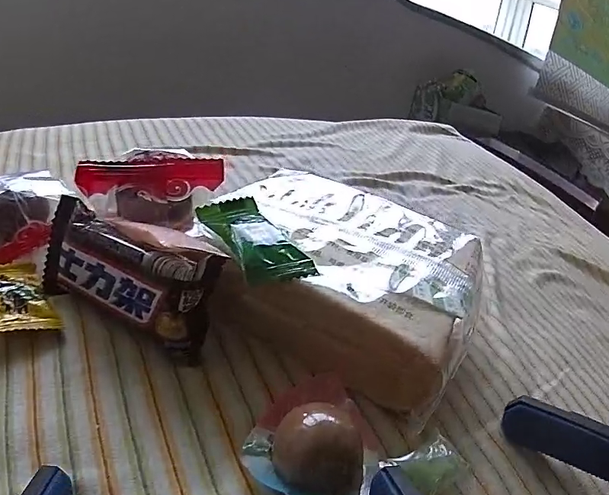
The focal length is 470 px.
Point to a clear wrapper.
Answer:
(318, 458)

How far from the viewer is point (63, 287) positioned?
160 millimetres

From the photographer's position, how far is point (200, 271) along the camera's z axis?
13.9cm

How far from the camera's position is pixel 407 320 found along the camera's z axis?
0.145 m

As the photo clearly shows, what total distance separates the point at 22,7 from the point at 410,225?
68.7cm

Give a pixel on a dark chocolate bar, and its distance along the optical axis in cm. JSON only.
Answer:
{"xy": [132, 283], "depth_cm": 14.0}

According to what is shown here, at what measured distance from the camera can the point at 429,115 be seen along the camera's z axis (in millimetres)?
984

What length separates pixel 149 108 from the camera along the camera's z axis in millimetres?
739

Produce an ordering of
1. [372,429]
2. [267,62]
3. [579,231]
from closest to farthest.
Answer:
[372,429]
[579,231]
[267,62]

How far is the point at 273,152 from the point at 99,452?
267 mm

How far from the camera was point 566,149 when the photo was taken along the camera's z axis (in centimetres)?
113.1

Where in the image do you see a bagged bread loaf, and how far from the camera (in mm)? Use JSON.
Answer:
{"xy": [368, 290], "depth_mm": 150}

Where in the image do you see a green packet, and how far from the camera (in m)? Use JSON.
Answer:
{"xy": [261, 245], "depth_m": 0.150}

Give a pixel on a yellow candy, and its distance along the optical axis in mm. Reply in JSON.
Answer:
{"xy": [17, 298], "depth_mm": 144}

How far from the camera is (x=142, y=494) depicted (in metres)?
0.101

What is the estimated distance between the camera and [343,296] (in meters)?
0.146

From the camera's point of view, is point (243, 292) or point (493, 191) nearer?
point (243, 292)

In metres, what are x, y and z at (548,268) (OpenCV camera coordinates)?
(0.169, 0.006, 0.293)

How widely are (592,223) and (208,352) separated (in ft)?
2.775

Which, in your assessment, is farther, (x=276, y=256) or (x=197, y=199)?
(x=197, y=199)

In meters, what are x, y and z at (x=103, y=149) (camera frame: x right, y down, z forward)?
(-0.133, -0.072, 0.296)

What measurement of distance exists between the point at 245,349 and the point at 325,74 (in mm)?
811
